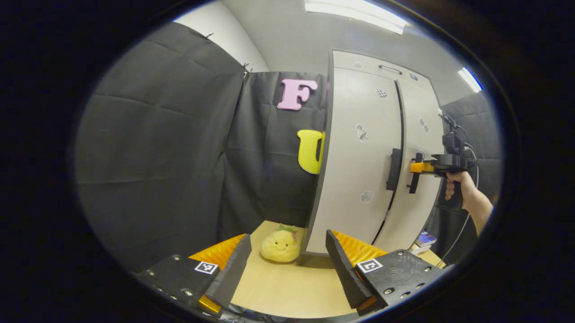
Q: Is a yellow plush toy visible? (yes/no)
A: Yes.
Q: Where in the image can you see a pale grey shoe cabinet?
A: 359,148
